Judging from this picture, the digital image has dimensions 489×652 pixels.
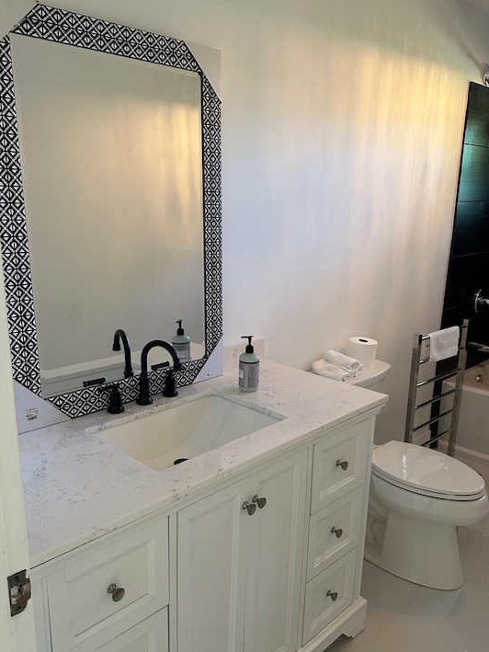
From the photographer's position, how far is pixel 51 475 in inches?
49.6

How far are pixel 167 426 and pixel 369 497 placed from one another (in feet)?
3.92

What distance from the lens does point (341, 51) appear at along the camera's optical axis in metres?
2.29

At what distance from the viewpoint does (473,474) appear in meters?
2.31

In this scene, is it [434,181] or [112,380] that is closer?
[112,380]

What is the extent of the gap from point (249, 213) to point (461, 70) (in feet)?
5.75

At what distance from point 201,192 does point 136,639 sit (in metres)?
1.32

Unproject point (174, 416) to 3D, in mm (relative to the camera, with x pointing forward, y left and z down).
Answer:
(1734, 221, 283)

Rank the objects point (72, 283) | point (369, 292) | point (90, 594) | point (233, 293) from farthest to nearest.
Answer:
point (369, 292) > point (233, 293) > point (72, 283) > point (90, 594)

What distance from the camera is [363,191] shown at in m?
2.58

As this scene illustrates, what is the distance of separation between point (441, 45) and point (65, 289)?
237 cm

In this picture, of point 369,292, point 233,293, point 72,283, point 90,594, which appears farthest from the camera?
point 369,292

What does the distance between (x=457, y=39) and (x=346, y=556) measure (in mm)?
2622

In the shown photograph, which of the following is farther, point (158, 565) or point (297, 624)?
point (297, 624)

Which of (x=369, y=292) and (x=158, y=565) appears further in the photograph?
(x=369, y=292)

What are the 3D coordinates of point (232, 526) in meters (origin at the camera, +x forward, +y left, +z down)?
(1.40, 0.03, 0.51)

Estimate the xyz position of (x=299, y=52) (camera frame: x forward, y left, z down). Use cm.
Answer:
(213, -21, -103)

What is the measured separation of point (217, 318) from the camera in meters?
1.99

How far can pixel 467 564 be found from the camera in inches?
96.1

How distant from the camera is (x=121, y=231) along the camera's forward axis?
166 cm

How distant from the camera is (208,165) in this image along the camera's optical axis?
186cm

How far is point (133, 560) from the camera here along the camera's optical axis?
1.17 metres

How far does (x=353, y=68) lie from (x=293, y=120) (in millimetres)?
439
